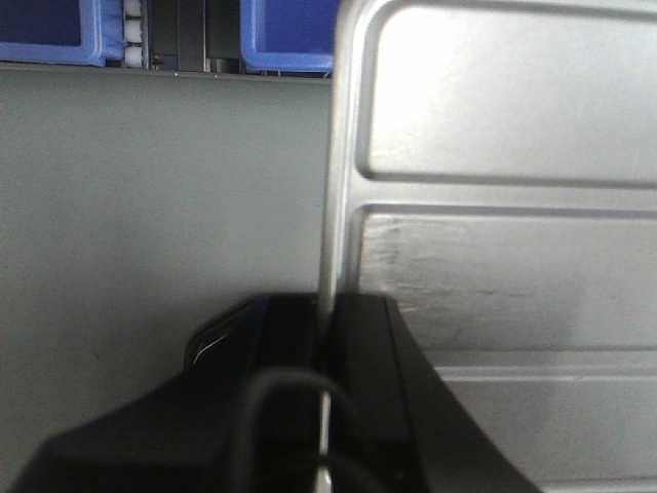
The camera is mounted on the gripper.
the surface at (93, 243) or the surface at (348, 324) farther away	The surface at (93, 243)
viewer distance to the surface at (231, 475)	0.056 metres
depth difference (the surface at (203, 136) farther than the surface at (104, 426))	0.858 metres
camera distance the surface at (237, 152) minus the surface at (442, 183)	0.808 metres
